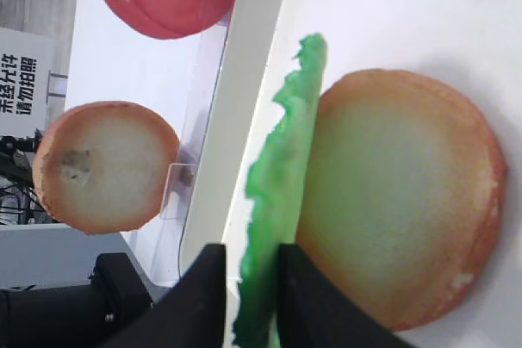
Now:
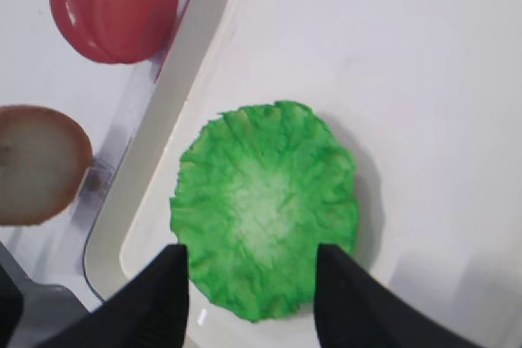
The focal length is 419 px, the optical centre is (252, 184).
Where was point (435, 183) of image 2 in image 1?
out of view
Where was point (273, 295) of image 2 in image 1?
hidden
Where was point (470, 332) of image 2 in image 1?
out of view
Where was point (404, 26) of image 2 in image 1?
out of view
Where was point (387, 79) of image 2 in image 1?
out of view
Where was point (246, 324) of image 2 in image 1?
out of view
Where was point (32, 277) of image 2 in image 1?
[149, 277]
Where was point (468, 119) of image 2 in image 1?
out of view
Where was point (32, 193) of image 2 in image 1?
[122, 196]
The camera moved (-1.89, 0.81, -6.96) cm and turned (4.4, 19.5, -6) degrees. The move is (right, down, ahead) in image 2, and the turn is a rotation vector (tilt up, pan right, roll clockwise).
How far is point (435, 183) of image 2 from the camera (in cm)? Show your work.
In image 1: out of view, so can't triangulate
Depth ≈ 20.0 cm
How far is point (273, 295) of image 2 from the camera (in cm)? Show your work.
In image 1: hidden, so can't triangulate
Depth ≈ 21.8 cm
